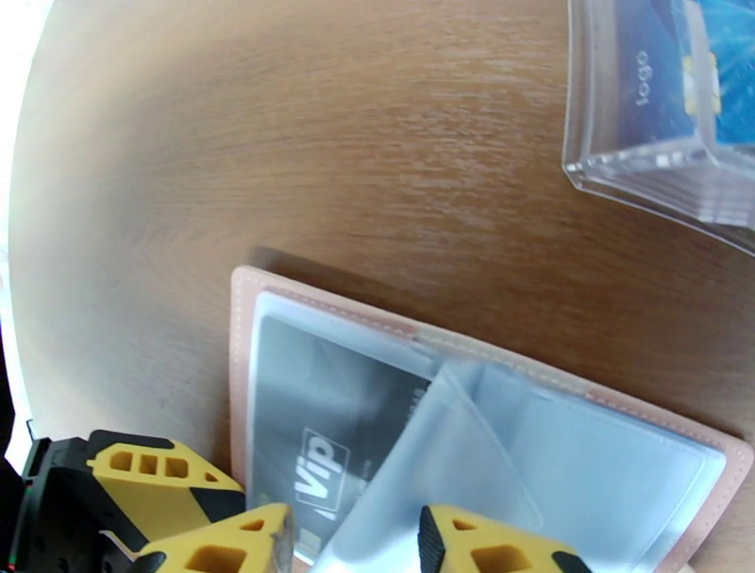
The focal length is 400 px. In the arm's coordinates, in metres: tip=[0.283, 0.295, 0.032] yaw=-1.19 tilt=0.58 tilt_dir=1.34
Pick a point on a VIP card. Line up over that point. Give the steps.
VIP card: pixel (326, 416)
Spot straight below the gripper: (384, 504)
Gap right in the picture ≈ -0.024 m
Gap up in the picture ≈ 0.016 m
Picture right, in the arm's axes = (cos(yaw), sin(yaw)) = (cos(-1.19), sin(-1.19)) = (0.372, -0.928)
Picture up, in the arm's axes = (-sin(yaw), cos(yaw)) = (0.928, 0.372)
Move = gap right × picture right + gap up × picture up = -0.024 × (0.372, -0.928) + 0.016 × (0.928, 0.372) = (0.006, 0.028) m
Target = tip + move = (0.283, 0.295) + (0.006, 0.028) = (0.289, 0.323) m
Length of the move = √(0.006² + 0.028²) = 0.029 m
Lined up before moving (within 0.02 m)? 0.029 ≥ 0.02, so no
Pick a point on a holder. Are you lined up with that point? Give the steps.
Holder: pixel (243, 378)
Spot straight below the gripper: (384, 504)
Gap right in the picture ≈ -0.061 m
Gap up in the picture ≈ 0.020 m
Picture right, in the arm's axes = (cos(yaw), sin(yaw)) = (cos(-1.19), sin(-1.19)) = (0.372, -0.928)
Picture up, in the arm's axes = (-sin(yaw), cos(yaw)) = (0.928, 0.372)
Move = gap right × picture right + gap up × picture up = -0.061 × (0.372, -0.928) + 0.020 × (0.928, 0.372) = (-0.004, 0.064) m
Target = tip + move = (0.283, 0.295) + (-0.004, 0.064) = (0.279, 0.359) m
Length of the move = √((-0.004)² + 0.064²) = 0.064 m
Lined up (within 0.02 m)? 0.064 ≥ 0.02, so no
